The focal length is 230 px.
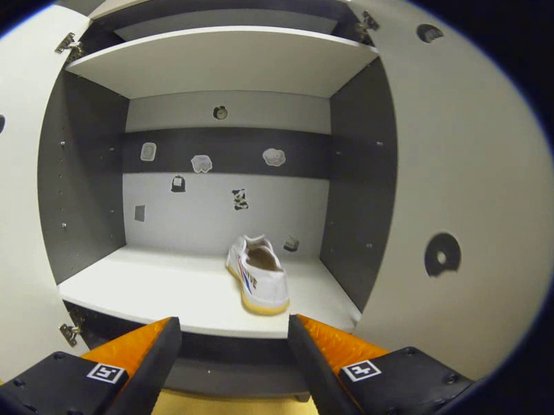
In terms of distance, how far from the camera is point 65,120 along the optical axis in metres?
0.209

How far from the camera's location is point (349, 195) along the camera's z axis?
0.380 meters

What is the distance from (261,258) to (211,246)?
22.0 centimetres

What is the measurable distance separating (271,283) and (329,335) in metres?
0.142

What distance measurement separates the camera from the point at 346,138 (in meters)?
0.388

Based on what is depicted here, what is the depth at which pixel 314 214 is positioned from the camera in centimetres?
48.6

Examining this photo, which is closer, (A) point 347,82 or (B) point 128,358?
(B) point 128,358

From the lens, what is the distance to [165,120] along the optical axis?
1.380 feet

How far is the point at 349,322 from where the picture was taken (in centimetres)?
25.0

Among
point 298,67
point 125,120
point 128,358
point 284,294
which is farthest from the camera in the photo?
point 125,120

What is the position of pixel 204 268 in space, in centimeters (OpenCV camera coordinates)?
(-13.4, 13.2, 38.5)

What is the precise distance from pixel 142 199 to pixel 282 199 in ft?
1.058

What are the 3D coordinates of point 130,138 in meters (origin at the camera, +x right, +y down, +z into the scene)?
(-0.336, -0.197, 0.414)

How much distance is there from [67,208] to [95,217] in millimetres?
88

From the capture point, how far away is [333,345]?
0.309 ft

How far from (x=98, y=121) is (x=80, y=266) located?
1.115 ft

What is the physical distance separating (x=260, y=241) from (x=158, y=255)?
253 mm

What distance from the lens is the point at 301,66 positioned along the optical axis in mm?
323

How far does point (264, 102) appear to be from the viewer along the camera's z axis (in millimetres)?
442

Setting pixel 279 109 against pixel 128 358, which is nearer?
pixel 128 358

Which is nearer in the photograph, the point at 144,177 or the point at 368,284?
the point at 368,284

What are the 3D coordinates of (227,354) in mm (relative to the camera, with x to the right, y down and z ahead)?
(-85, 345, 352)

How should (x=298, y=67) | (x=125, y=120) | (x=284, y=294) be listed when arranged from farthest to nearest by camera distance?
(x=125, y=120) > (x=298, y=67) > (x=284, y=294)
